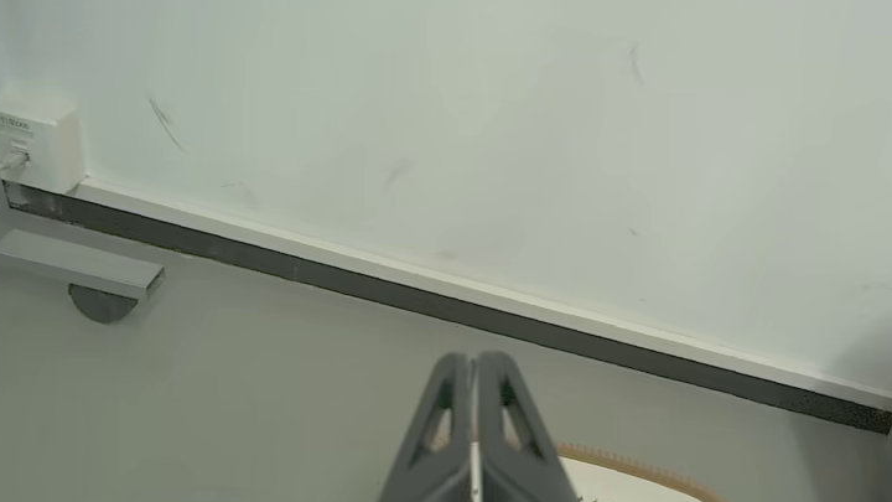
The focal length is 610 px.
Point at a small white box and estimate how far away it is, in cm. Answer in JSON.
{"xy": [31, 120], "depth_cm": 64.0}
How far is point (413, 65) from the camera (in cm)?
60.7
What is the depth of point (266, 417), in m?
0.631
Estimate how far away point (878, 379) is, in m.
0.791
